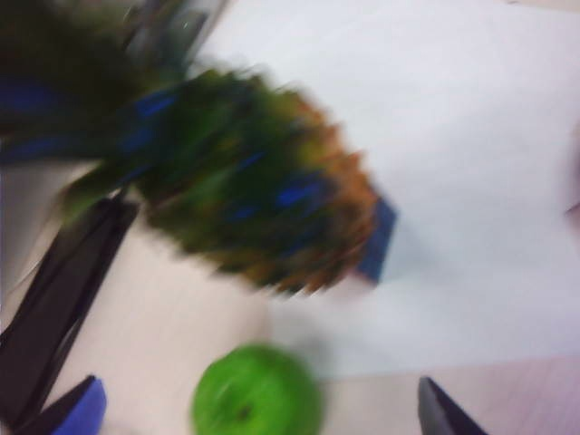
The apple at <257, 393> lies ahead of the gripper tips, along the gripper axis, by 0.09 m.
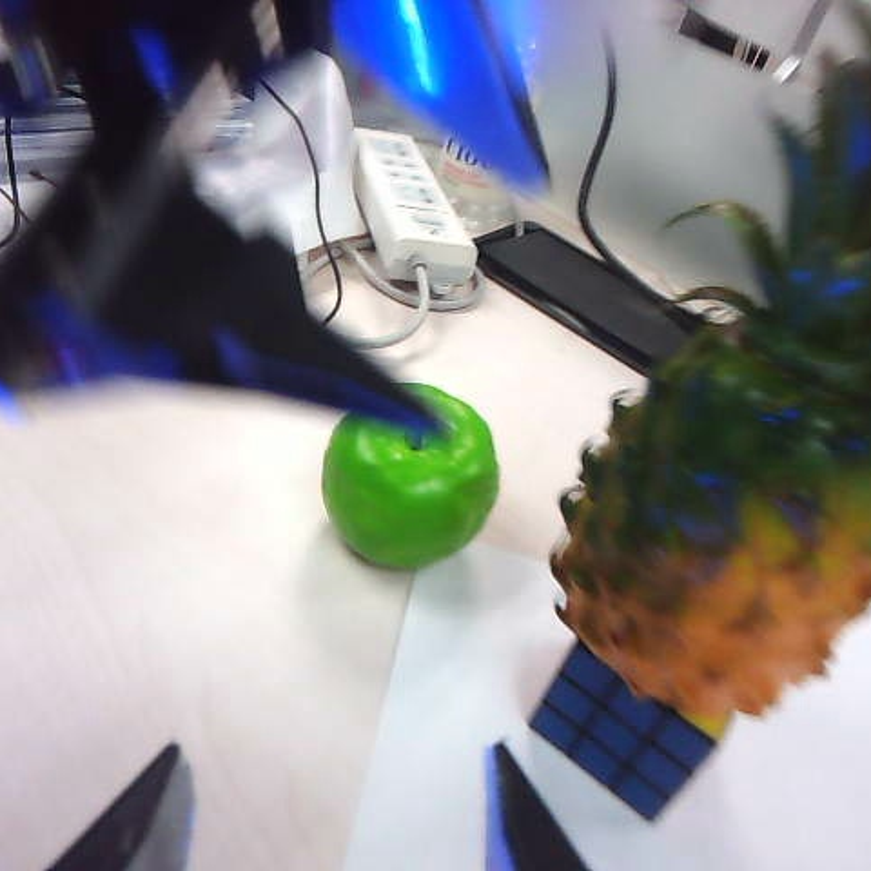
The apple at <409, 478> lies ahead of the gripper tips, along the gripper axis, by 0.21 m.
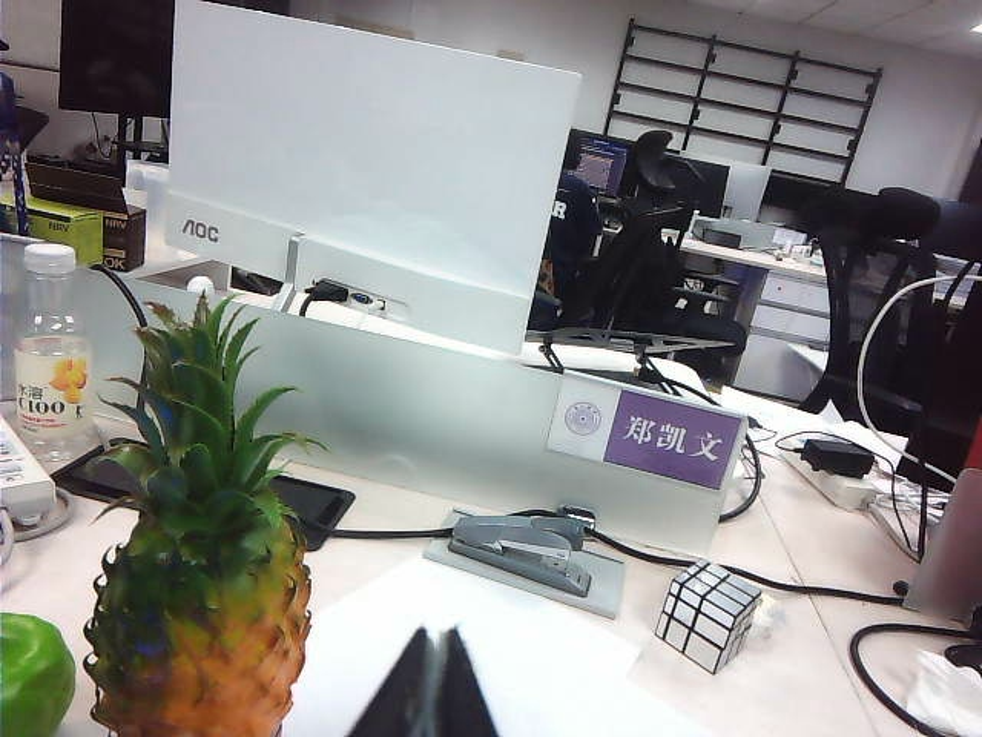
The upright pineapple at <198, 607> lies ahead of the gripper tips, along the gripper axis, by 0.14 m.
